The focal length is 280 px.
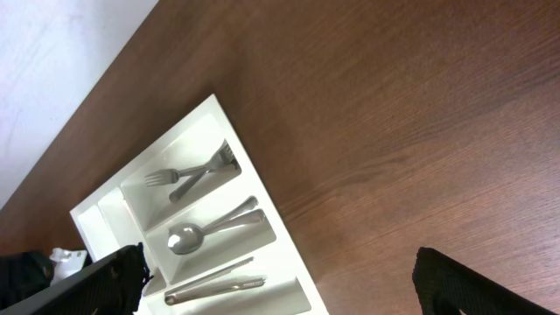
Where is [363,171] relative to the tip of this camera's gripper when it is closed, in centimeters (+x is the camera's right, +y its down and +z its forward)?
(11.2, -1.5, 27.5)

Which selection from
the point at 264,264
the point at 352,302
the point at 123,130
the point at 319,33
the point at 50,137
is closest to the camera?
the point at 319,33

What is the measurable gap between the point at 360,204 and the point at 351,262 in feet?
0.277

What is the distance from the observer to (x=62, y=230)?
687 millimetres

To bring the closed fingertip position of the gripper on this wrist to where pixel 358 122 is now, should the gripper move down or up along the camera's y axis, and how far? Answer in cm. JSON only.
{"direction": "up", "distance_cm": 7.9}

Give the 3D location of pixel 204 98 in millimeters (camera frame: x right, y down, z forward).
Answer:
(-119, -94, 461)

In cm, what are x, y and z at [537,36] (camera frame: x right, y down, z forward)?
(25.9, -12.0, 28.1)

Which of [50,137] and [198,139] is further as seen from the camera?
[50,137]

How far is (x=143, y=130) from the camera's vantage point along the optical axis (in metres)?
0.527

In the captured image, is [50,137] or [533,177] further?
[50,137]

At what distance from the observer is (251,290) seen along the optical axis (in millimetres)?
466

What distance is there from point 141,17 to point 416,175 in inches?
19.78

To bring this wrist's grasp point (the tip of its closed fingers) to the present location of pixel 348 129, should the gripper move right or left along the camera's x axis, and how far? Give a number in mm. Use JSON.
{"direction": "right", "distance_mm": 93}

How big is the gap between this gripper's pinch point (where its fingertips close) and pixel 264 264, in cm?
38.0

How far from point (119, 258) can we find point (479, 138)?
0.358m

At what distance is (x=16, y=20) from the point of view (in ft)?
1.258

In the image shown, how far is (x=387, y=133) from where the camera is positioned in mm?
351

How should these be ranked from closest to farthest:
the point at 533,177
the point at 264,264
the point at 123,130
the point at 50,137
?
1. the point at 533,177
2. the point at 264,264
3. the point at 123,130
4. the point at 50,137

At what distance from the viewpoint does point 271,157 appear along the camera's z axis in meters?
0.423

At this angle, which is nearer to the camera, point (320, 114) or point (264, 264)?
point (320, 114)

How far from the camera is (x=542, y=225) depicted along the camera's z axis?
29.8 cm

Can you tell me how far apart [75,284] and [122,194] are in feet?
1.665

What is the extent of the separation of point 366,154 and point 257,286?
274 millimetres

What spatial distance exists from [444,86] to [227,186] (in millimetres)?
304

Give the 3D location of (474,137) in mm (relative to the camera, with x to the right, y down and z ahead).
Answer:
(220, -21, 314)

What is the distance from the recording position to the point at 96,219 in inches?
22.34

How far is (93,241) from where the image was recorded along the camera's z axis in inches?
22.43
